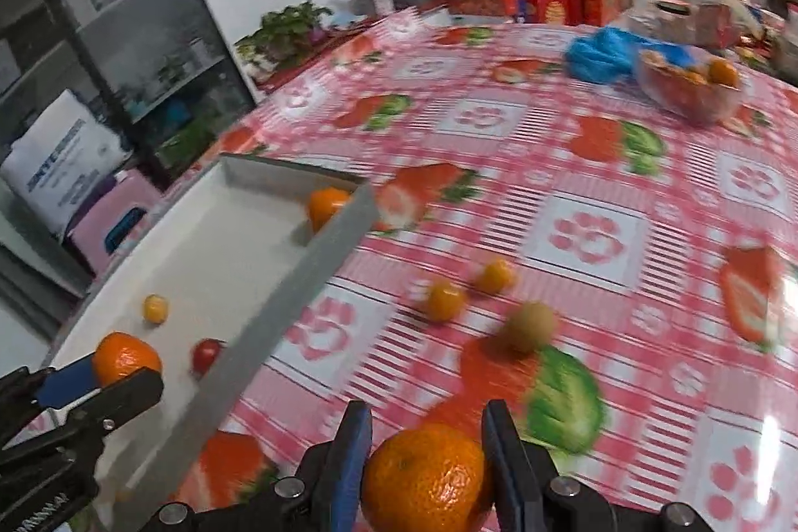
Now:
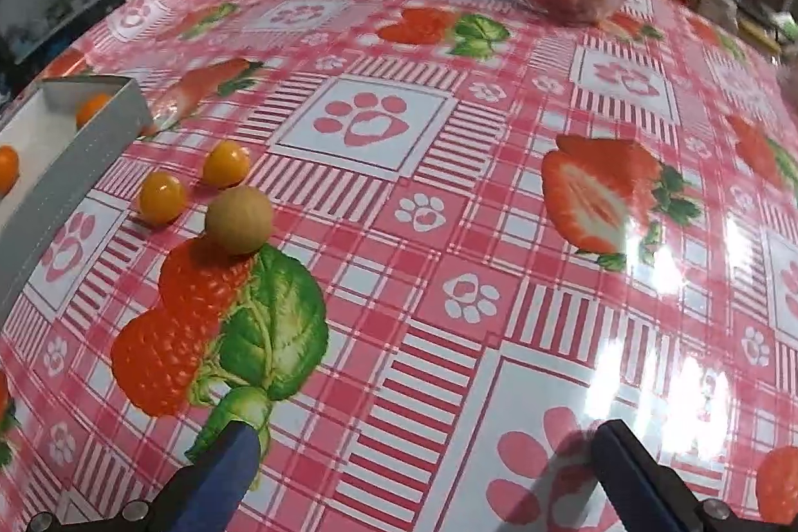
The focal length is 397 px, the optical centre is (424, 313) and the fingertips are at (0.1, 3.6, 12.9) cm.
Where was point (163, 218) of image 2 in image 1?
[444, 317]
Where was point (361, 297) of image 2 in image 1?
[620, 382]
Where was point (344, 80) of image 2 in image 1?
[558, 197]
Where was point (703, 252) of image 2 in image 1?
out of view
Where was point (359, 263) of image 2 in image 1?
[614, 358]
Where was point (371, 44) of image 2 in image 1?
[566, 159]
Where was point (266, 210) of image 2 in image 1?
[551, 321]
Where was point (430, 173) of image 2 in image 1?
[647, 288]
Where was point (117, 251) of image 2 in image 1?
[397, 341]
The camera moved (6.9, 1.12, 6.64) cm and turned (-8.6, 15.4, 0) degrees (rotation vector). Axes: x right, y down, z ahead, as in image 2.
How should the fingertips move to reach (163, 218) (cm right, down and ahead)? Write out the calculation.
Same point in image 1: (444, 317)
Lens distortion: too large to triangulate
Estimated depth ~ 14.1 cm
Right of the camera ~ -11.3 cm
Down from the camera ~ -4.1 cm
Offset = (right, down, depth) - fingertips = (-11.3, -4.1, 14.1) - (0.1, 3.6, 12.9) = (-11.4, -7.7, 1.2) cm
Would closing now pinch that exact spot? no
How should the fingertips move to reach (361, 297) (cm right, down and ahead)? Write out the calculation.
Same point in image 1: (620, 382)
Lens distortion: too large to triangulate
Estimated depth ~ 13.4 cm
Right of the camera = (x - centre x) * depth / focal length = (361 - 424) * 13.4 / 397 = -2.1 cm
Down from the camera = (y - centre y) * depth / focal length = (297 - 313) * 13.4 / 397 = -0.5 cm
Offset = (right, down, depth) - fingertips = (-2.1, -0.5, 13.4) - (0.1, 3.6, 12.9) = (-2.2, -4.1, 0.5) cm
Would closing now pinch that exact spot? no
